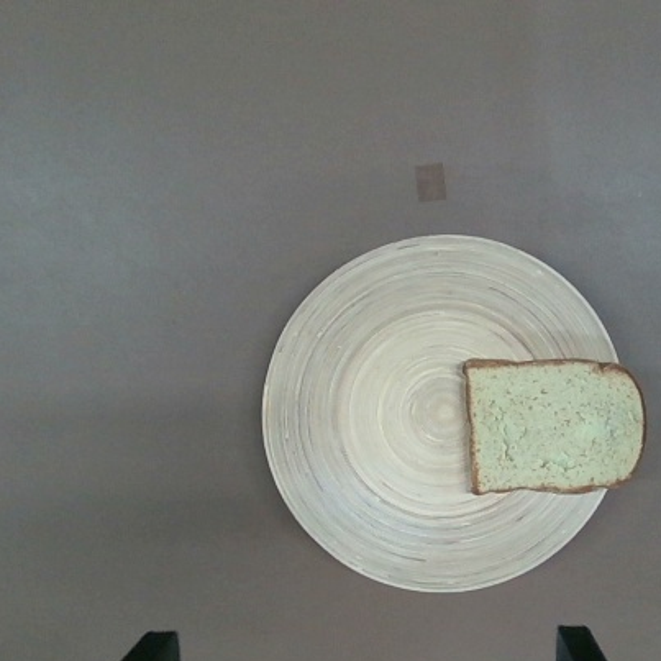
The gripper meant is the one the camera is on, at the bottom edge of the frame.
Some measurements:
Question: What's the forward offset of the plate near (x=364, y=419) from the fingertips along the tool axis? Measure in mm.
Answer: 393 millimeters.

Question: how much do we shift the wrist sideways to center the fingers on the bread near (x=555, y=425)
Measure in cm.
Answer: Right 12.6 centimeters.

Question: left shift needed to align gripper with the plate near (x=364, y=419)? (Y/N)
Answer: Y.

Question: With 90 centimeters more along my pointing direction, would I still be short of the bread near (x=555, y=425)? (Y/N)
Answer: N.

